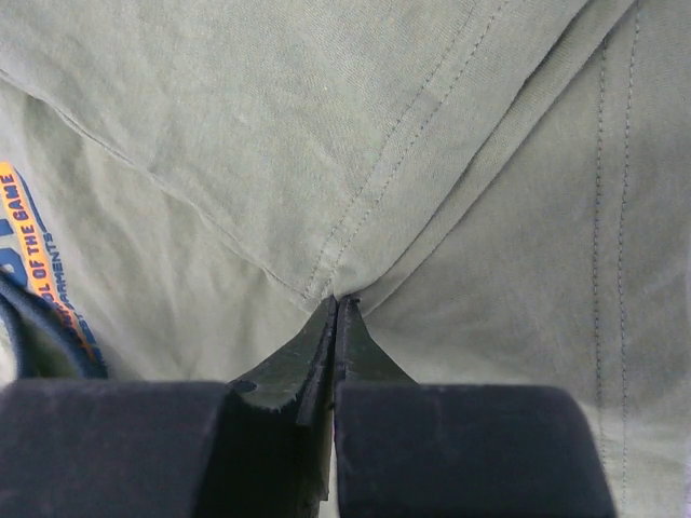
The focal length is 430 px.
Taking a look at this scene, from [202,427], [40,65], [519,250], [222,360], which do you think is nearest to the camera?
[202,427]

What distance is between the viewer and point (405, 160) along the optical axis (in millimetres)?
126

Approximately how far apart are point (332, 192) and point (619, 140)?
0.270ft

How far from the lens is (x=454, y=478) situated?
2.9 centimetres

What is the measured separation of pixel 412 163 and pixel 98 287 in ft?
0.505

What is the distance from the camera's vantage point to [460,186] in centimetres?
12.6

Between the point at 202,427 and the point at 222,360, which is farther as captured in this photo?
the point at 222,360

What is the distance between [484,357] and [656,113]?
0.284 feet

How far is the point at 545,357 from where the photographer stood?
0.450 feet

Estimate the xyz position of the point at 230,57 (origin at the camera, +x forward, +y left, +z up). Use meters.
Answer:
(0.134, 0.039, 0.064)

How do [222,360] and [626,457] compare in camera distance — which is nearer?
[626,457]

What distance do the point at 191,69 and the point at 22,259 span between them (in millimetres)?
135

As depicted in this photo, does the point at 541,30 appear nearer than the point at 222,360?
Yes

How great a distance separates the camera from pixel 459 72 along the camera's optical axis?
0.115 m

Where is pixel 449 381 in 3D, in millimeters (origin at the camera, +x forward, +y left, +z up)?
(152, -34, -45)

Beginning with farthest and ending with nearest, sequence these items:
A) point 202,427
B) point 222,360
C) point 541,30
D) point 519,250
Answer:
point 222,360
point 519,250
point 541,30
point 202,427

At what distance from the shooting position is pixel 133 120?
14.8cm

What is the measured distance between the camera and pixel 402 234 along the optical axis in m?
0.133

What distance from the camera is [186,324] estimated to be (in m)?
0.182

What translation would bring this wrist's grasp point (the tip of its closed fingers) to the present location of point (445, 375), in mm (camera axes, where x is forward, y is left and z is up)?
(3, -38, -24)

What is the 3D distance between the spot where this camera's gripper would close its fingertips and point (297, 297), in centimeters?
1.7

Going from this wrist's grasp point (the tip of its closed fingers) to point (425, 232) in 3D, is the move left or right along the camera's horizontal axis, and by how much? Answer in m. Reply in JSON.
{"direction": "right", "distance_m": 0.028}

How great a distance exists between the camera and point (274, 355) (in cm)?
9.4

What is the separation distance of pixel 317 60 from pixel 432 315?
89 millimetres

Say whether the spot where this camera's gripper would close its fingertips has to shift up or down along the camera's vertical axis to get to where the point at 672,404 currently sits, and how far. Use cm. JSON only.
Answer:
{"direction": "down", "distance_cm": 2.7}

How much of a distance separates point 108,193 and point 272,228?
3.01 inches

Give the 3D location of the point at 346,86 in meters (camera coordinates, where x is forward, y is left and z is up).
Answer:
(0.126, 0.002, 0.051)
